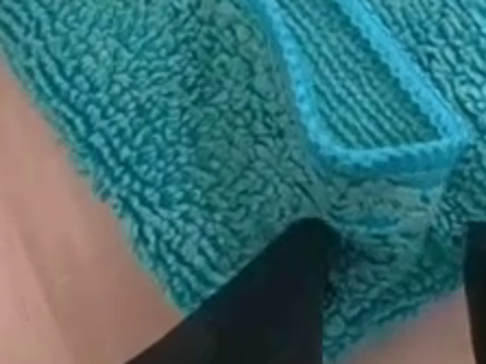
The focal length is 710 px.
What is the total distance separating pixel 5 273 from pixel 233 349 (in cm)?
6.7

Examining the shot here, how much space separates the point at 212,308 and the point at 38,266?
5.4 centimetres

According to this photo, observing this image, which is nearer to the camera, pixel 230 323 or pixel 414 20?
pixel 230 323

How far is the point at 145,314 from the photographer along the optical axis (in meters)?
0.122

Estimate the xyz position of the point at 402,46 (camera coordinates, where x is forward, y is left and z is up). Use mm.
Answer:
(118, -27, 23)

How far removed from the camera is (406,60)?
0.116m

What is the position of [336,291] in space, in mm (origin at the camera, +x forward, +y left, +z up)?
(116, -16, -18)

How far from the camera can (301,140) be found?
11.8cm

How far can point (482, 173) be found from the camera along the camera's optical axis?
0.114 metres

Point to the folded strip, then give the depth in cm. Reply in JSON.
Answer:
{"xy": [382, 162], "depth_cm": 11.3}

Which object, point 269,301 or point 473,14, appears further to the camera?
point 473,14

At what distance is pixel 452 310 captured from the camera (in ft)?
0.383

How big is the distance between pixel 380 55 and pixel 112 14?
47 millimetres

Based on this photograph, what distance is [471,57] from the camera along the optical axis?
0.377 feet

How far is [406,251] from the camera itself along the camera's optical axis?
0.115 meters

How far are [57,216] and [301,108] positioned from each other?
4.5 centimetres

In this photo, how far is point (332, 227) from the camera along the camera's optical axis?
117mm
